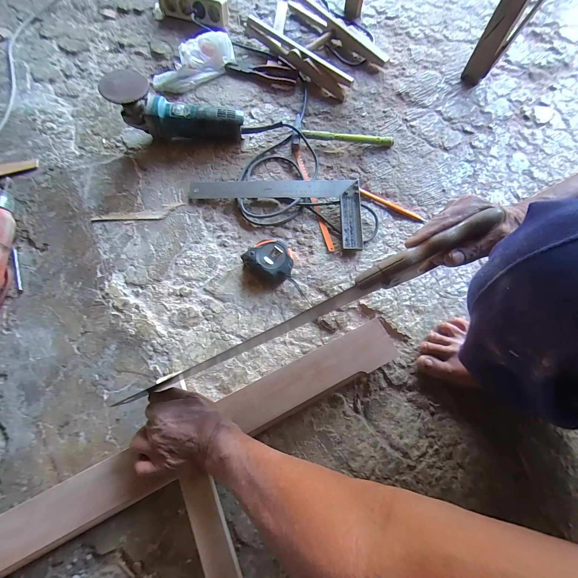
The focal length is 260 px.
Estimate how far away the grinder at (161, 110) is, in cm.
56.4
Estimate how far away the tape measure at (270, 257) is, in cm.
49.1
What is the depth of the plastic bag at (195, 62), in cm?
67.1
